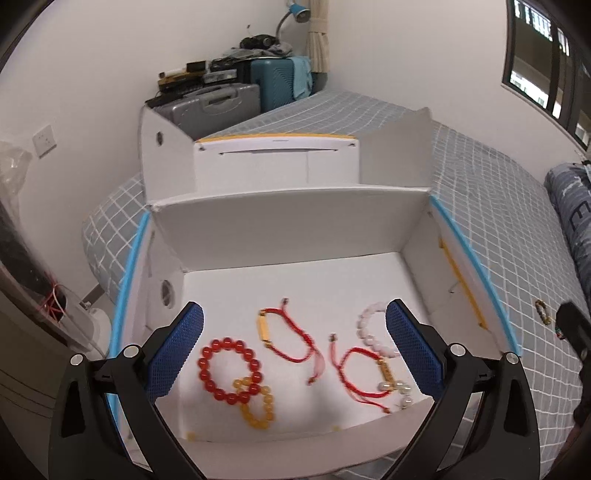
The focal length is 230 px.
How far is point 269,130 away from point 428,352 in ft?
2.467

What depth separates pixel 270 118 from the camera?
76.8cm

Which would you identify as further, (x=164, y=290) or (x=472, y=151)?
(x=472, y=151)

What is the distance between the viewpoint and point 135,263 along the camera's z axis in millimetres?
159

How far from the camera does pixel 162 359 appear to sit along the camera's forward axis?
66 millimetres

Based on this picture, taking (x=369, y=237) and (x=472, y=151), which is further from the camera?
(x=472, y=151)

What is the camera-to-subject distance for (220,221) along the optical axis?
232mm

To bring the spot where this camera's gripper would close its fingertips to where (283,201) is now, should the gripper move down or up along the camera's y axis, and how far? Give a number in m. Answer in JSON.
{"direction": "up", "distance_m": 0.076}

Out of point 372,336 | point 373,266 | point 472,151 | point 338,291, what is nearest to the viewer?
point 372,336

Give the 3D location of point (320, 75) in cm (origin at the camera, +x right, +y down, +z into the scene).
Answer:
(15.8, -98.4, 107.1)

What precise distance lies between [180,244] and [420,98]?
124.4 cm

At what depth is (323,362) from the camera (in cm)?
22.1

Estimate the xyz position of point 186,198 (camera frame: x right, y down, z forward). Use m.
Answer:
(-0.107, -0.044, 0.205)

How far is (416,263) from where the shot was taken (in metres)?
0.289

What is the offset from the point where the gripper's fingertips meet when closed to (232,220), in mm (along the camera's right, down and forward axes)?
(-65, -58, 104)

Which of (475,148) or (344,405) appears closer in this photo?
(344,405)

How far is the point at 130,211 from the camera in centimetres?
36.0

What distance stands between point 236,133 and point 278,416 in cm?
71.2

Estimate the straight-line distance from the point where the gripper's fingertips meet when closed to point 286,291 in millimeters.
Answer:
151

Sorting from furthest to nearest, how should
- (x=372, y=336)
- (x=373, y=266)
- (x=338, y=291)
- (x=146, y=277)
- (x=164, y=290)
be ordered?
(x=373, y=266) → (x=338, y=291) → (x=372, y=336) → (x=164, y=290) → (x=146, y=277)

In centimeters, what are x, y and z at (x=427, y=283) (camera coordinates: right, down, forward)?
(17.9, 5.4, 26.4)

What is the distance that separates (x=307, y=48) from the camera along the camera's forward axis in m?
0.868

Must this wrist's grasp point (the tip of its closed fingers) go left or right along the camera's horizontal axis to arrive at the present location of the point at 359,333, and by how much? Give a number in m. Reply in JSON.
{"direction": "right", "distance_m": 0.077}

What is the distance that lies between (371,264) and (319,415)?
0.214m

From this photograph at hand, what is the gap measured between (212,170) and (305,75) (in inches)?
36.42

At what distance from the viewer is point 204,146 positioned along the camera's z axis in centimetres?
39.4

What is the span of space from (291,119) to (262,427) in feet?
2.905
